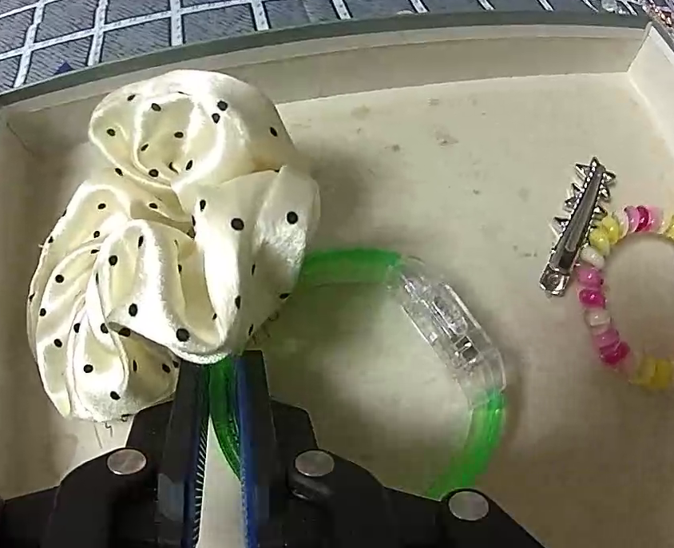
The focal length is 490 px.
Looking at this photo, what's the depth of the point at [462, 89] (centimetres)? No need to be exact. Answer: 19 cm.
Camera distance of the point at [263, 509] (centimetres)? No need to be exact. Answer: 7 cm.
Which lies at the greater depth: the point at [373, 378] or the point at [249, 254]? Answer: The point at [373, 378].
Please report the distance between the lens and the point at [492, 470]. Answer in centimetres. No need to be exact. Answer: 13 cm.
